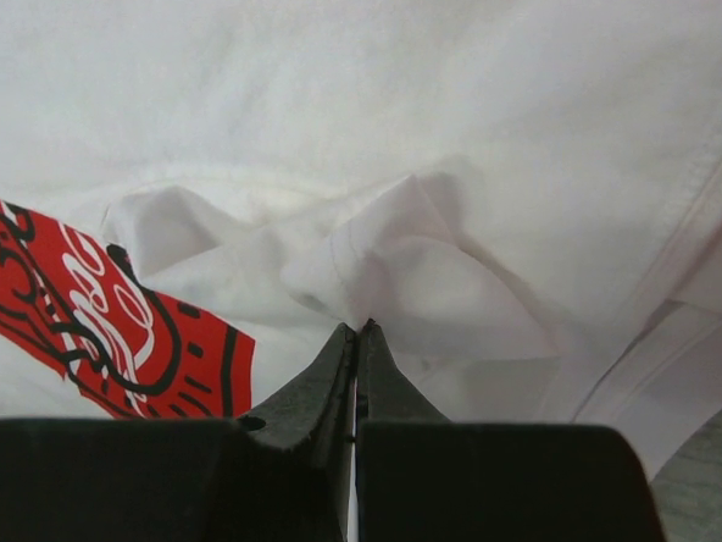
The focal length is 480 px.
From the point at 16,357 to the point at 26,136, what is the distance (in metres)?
0.202

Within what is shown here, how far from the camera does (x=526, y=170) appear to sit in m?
0.138

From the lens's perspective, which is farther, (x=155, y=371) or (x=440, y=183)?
(x=155, y=371)

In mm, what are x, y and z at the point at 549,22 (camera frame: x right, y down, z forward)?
(48, -64, 121)

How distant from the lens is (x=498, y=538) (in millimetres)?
28

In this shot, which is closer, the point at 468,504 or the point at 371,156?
the point at 468,504

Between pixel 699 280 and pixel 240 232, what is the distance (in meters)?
0.155

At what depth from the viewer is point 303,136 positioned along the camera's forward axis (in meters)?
0.163

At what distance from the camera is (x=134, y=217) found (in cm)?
18.9

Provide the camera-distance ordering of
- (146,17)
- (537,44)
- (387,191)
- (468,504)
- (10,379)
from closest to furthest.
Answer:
(468,504)
(537,44)
(387,191)
(146,17)
(10,379)

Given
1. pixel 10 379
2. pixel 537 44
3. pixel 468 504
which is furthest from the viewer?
pixel 10 379

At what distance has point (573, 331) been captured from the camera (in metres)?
0.149

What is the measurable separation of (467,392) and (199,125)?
14.1 cm

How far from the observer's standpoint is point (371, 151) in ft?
0.507

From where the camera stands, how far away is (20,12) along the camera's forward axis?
211mm

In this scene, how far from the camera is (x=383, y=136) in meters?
0.151

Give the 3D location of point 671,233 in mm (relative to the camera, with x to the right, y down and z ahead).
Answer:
(84, -10, 126)

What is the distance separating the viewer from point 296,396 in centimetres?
8.8

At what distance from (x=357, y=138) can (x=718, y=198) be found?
0.334 ft

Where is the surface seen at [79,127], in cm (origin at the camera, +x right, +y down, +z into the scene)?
(-12.4, -6.3, 21.5)

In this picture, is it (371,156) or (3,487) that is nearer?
(3,487)

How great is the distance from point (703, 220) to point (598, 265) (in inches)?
1.12
